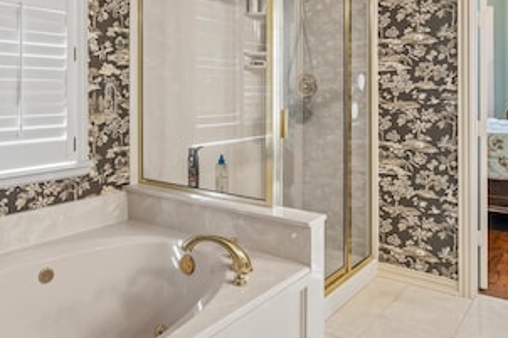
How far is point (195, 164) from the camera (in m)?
2.402
